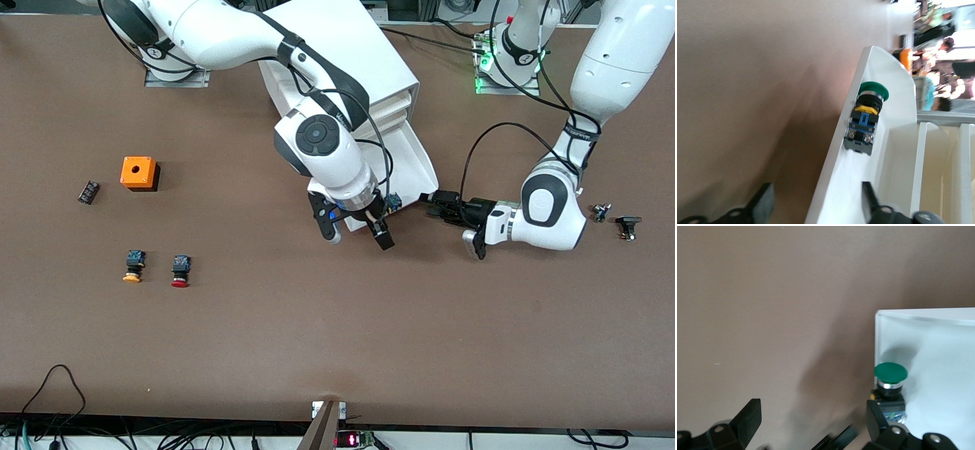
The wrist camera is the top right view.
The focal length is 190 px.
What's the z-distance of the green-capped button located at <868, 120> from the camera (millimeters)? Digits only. 191
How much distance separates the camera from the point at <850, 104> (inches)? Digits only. 8.0
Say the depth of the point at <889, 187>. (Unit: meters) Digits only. 0.334
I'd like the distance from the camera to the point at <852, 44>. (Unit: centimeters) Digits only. 41.1
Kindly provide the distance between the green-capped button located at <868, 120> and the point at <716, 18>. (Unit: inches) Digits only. 6.2
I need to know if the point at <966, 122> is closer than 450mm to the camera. Yes
